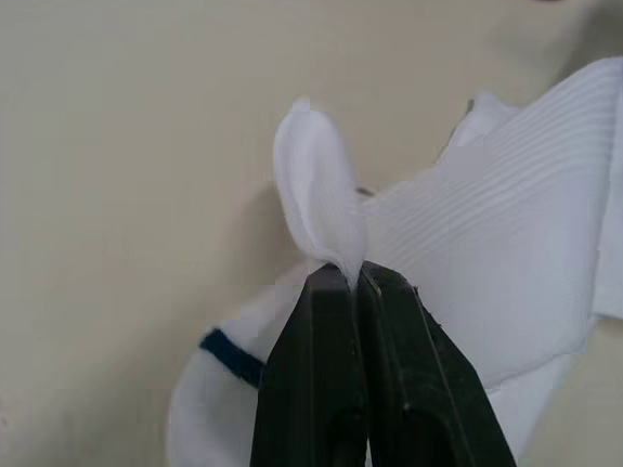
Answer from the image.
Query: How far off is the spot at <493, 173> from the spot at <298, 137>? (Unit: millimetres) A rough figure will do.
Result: 65 mm
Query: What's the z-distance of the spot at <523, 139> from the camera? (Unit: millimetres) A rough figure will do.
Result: 141 mm
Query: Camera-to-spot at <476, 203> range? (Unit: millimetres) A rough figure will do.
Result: 124 mm
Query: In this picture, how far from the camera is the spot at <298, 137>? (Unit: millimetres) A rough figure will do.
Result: 105 mm
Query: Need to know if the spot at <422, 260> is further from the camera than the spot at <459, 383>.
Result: yes
